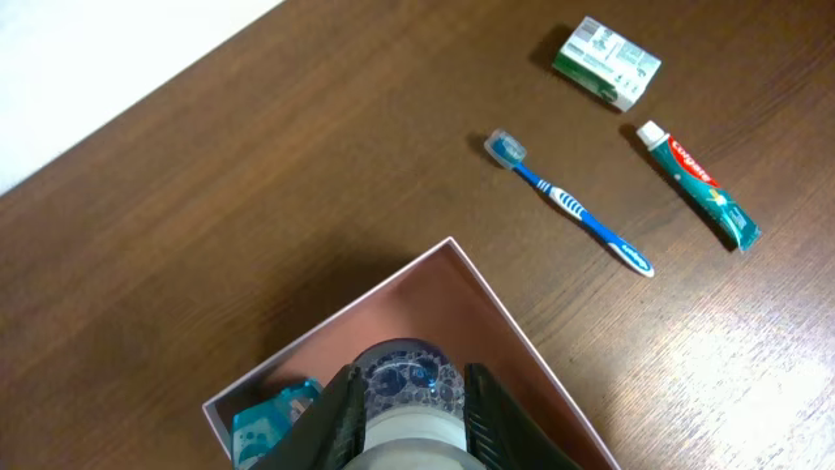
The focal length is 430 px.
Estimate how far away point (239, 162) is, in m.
0.40
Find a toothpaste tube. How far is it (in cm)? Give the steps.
Pixel: (683, 167)
Edge pixels: (643, 125), (753, 241)
Size in the image = √((753 − 643)² + (241 − 125)²) = 160 px
Actual size ≈ 14.6 cm
Distance from the camera = focal length × actual size ÷ size in the image = 430 × 14.6 ÷ 160 = 39.2 cm
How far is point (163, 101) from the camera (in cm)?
40.7
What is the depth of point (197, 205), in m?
0.38
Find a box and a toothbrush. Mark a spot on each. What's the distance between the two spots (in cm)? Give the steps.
Box: at (604, 63), depth ≈ 39.7 cm
Toothbrush: at (505, 149), depth ≈ 38.5 cm
Difference across the image ≈ 12.8 cm
Depth difference = 39.7 − 38.5 = 1.2 cm
Distance = √(difference across the image² + depth difference²) = √(12.8² + 1.2²) = 12.9 cm
